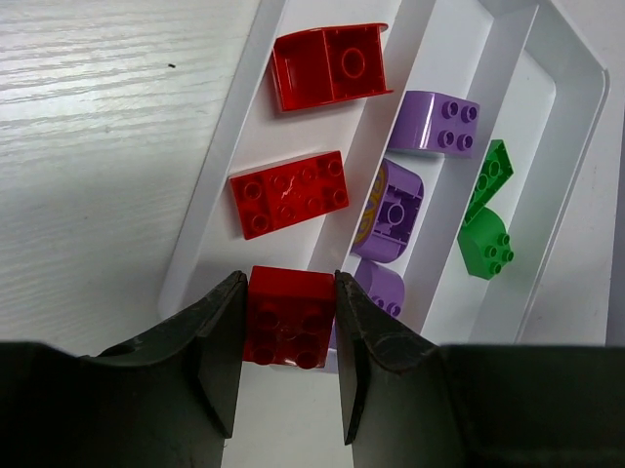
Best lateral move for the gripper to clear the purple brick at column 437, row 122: left.
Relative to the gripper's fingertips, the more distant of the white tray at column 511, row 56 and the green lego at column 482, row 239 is the white tray.
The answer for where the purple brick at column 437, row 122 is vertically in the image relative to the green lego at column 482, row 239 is up.
